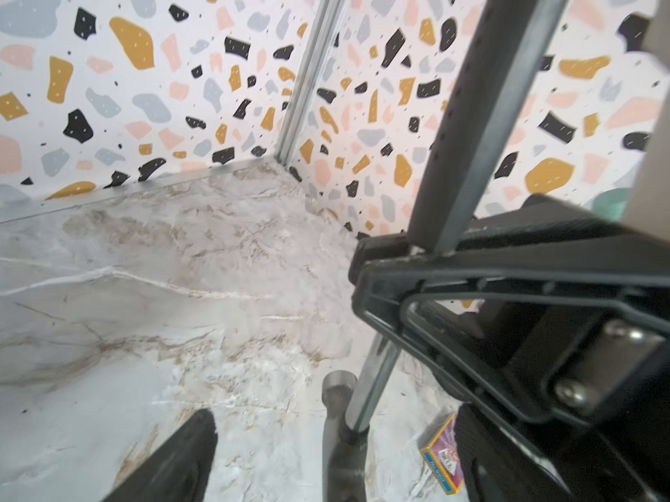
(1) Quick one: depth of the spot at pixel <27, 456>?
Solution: 23.6 cm.
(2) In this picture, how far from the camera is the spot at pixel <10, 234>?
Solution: 33.8 cm.
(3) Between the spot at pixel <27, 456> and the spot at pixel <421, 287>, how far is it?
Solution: 36.4 cm.
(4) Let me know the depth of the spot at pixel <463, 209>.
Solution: 7.4 cm.
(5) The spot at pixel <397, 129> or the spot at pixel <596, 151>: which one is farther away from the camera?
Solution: The spot at pixel <397, 129>.
